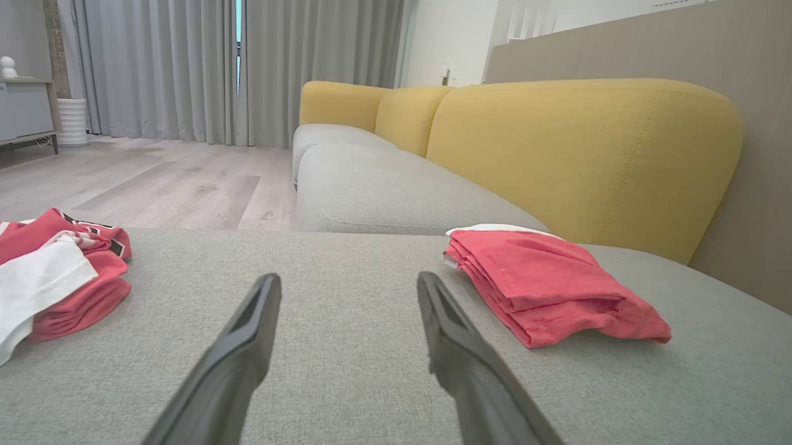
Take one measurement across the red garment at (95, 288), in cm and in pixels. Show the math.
Real span ≈ 8.0 cm
Endpoints: (53, 338), (120, 259)
Span in pixels = sqrt((120 - 53)^2 + (338 - 259)^2) = 104 px
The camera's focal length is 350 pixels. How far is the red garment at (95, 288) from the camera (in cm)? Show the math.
Depth = focal length * real span / span in pixels = 350 * 8.0 / 104 = 26.9 cm
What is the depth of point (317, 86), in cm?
275.7
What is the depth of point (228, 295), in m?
0.314
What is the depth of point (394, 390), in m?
0.237
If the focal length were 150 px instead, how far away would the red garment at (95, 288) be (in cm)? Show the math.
Depth = focal length * real span / span in pixels = 150 * 8.0 / 104 = 11.5 cm
